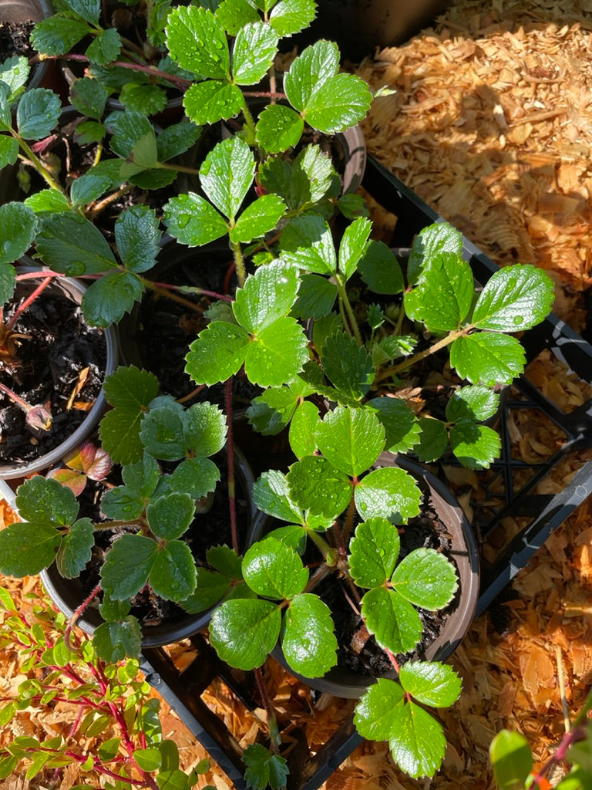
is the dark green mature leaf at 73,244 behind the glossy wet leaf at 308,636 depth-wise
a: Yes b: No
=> a
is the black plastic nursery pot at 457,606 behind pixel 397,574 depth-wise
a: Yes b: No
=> a
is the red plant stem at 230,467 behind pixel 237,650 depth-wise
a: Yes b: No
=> a
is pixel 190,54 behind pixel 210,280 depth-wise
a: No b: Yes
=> a
